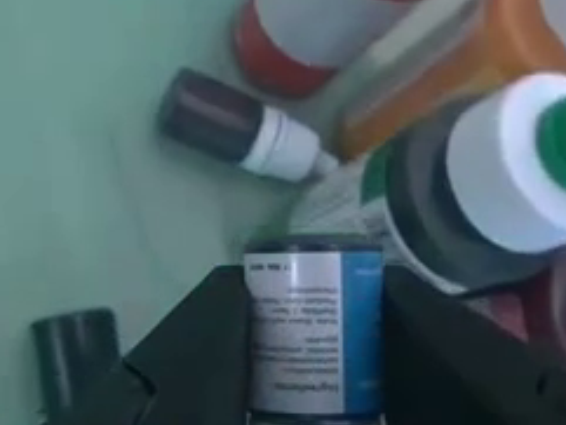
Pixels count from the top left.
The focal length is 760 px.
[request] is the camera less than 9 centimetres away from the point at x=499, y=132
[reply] nope
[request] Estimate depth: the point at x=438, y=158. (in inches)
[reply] 5.3 inches
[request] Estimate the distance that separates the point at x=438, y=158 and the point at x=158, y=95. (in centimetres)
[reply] 9.4 centimetres
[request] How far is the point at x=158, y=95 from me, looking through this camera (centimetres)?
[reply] 20.2 centimetres
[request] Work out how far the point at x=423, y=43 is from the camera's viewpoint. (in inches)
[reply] 7.1 inches
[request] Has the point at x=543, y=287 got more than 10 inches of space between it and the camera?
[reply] nope
